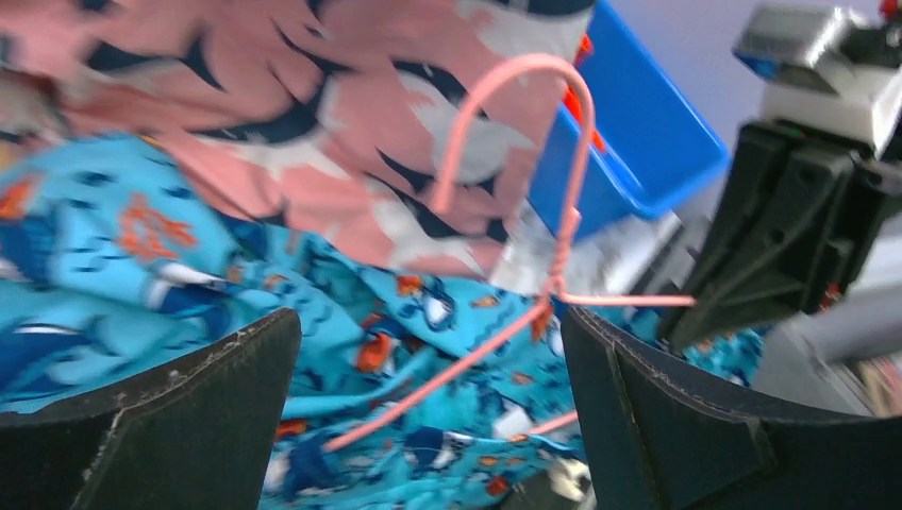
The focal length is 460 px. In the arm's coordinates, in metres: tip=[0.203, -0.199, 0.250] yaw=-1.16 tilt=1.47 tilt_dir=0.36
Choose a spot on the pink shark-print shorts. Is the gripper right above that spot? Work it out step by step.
Pink shark-print shorts: at (296, 95)
Spot straight below the gripper: (317, 426)
Error right in the image ~ -0.060 m
Error up in the image ~ 0.217 m
Image right, in the arm's axes = (cos(yaw), sin(yaw)) = (cos(-1.16), sin(-1.16)) = (0.399, -0.917)
Image up, in the arm's axes = (-sin(yaw), cos(yaw)) = (0.917, 0.399)
Move = error right * image right + error up * image up = -0.060 * (0.399, -0.917) + 0.217 * (0.917, 0.399) = (0.175, 0.142) m
Target = tip + move = (0.203, -0.199) + (0.175, 0.142) = (0.378, -0.057) m
Distance to move = sqrt(0.175**2 + 0.142**2) = 0.225 m
Lined up (within 0.02 m)? 0.225 >= 0.02, so no
